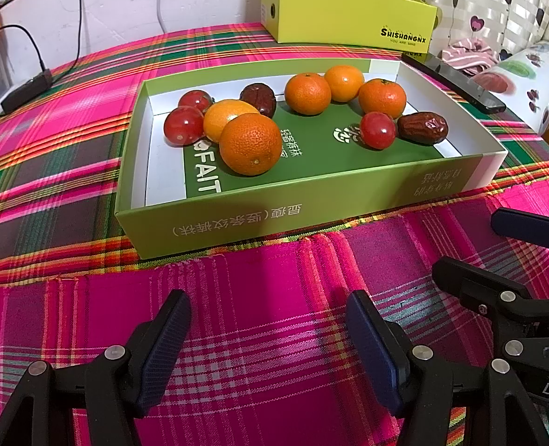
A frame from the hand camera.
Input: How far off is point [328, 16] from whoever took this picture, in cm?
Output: 33.0
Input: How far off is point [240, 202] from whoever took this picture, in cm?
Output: 12.1
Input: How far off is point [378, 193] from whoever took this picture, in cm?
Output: 14.1
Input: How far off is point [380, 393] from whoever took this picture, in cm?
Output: 7.2
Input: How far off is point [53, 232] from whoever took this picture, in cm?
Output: 14.4
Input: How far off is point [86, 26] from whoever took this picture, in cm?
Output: 38.8
